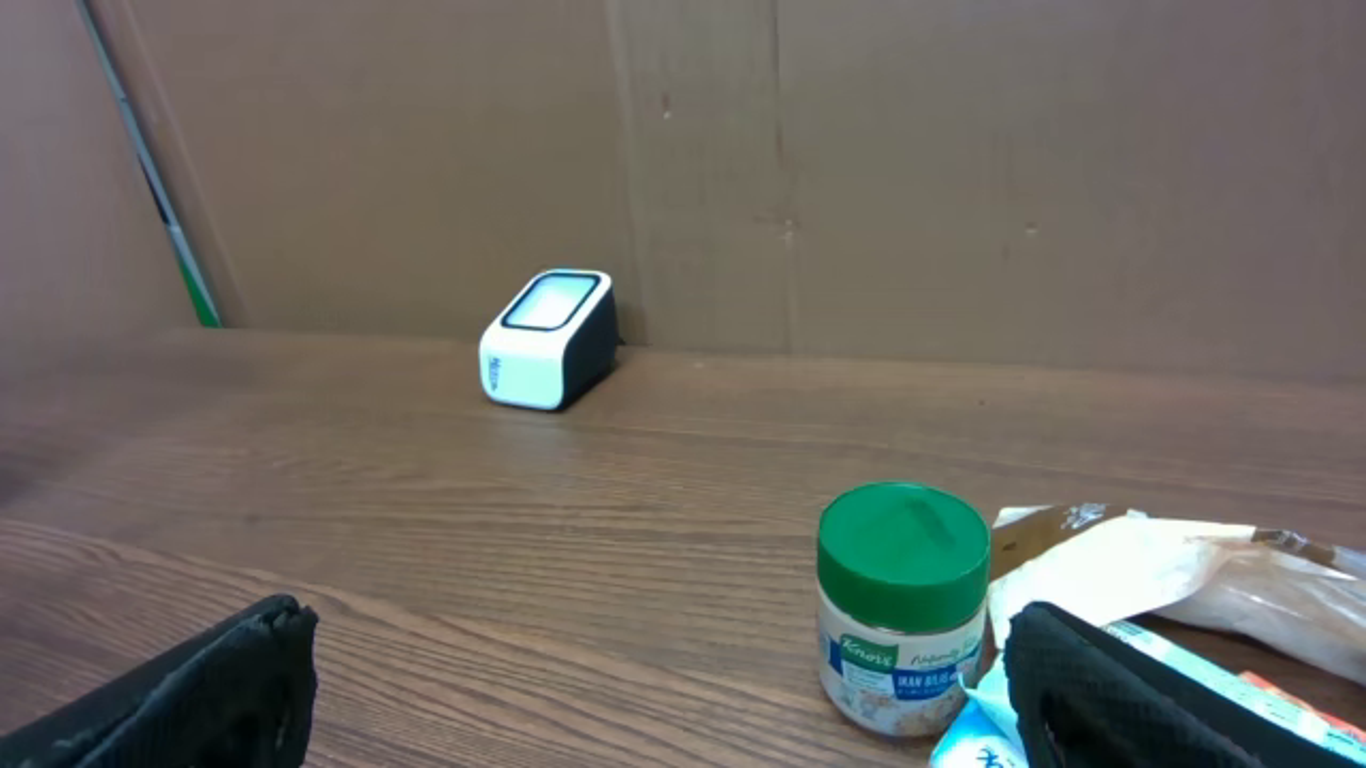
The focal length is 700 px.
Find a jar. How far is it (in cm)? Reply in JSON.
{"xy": [903, 540], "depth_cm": 26.4}
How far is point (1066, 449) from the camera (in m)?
0.46
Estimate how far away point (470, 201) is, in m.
0.72
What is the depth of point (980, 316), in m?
0.57
